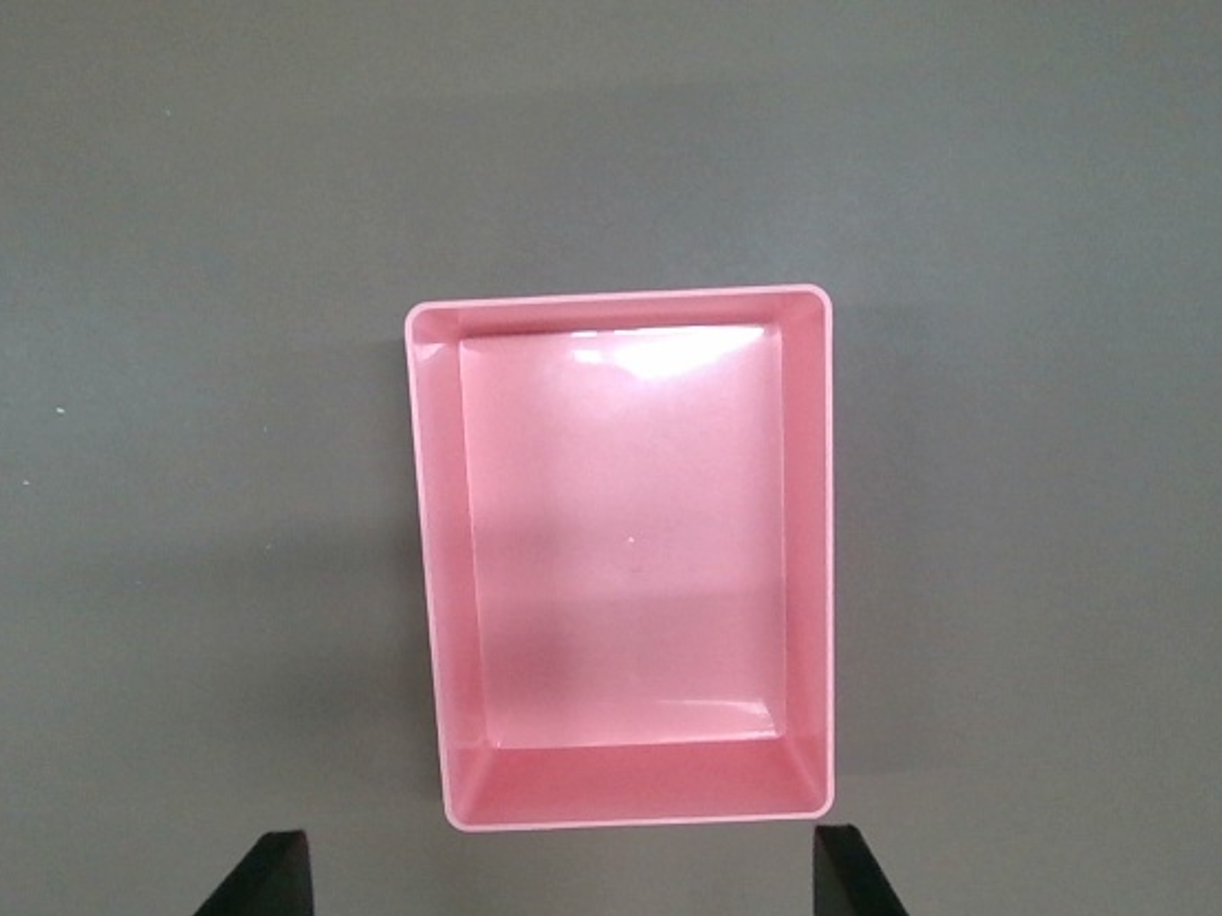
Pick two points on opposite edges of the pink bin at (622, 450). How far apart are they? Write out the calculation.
True size ≈ 24.5 cm
Opposite edges: (425, 567), (830, 550)
Size in pixels = sqrt((830 - 425)^2 + (567 - 550)^2) = 405 px
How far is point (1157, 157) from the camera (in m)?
0.55
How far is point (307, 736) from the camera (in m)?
0.63
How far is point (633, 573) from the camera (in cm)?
60.6
